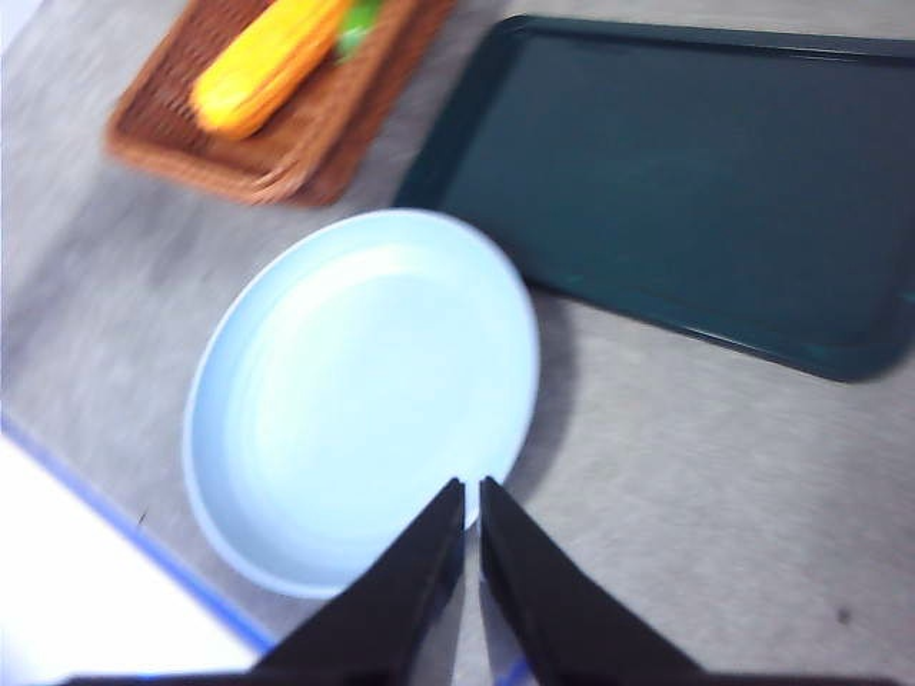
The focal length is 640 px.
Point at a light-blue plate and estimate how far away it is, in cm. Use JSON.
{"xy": [366, 375], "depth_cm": 34.8}
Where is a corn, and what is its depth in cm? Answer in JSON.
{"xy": [255, 75], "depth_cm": 42.0}
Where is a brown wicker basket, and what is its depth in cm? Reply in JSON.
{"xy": [303, 157], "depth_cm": 34.5}
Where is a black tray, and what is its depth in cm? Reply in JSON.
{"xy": [704, 182], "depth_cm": 31.0}
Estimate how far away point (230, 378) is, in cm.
37.7
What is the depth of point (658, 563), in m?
0.255
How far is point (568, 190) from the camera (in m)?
0.341
